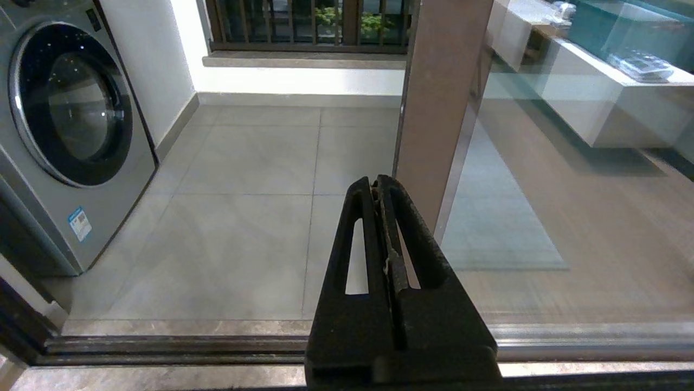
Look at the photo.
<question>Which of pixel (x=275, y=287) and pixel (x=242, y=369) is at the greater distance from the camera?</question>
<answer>Pixel (x=275, y=287) lies farther out.</answer>
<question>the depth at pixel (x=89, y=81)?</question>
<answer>The depth is 108.0 centimeters.</answer>
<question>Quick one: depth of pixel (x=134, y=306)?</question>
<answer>About 110.5 centimeters from the camera.</answer>
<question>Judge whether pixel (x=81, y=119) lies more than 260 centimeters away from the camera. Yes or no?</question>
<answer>no</answer>
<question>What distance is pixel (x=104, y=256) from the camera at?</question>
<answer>Roughly 123.7 centimeters from the viewpoint.</answer>
